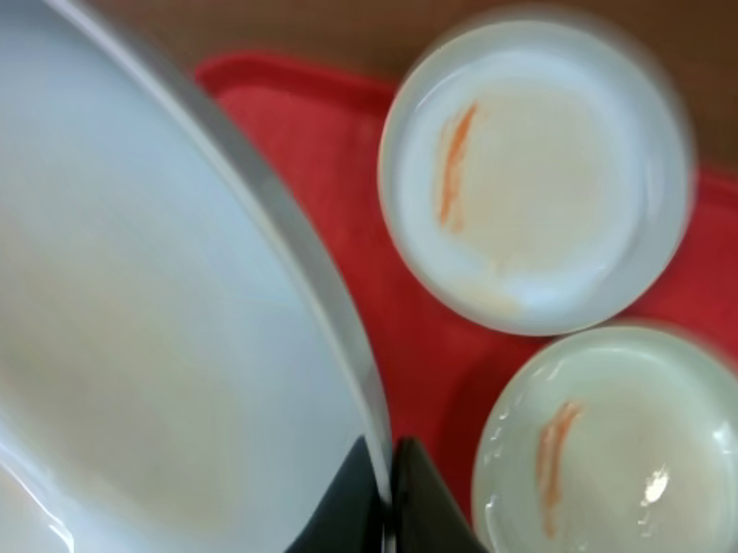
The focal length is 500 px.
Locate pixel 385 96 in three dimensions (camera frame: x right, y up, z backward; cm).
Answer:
(1.0, 11.2, -30.9)

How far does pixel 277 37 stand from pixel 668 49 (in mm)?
269

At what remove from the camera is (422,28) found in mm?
329

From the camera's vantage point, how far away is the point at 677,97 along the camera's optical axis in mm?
332

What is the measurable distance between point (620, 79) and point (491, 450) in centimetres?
22.7

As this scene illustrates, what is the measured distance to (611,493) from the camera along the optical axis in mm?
278

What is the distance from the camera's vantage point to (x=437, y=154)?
0.973ft

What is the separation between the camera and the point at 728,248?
0.312 metres

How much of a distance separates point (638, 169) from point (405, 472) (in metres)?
0.281

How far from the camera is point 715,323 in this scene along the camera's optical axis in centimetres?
30.3

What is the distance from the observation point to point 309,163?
11.99 inches

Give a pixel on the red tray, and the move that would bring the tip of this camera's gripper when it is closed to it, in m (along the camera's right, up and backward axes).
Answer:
[302,108], offset (-0.045, 0.139, -0.216)

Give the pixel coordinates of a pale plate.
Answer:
[102,309]

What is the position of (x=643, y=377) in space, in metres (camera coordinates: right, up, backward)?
(0.162, -0.059, -0.287)

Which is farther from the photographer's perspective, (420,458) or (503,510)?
(503,510)

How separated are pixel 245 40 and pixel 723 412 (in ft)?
1.213

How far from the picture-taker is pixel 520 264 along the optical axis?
29.7cm

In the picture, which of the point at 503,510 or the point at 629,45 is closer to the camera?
the point at 503,510

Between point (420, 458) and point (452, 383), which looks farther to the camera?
point (452, 383)
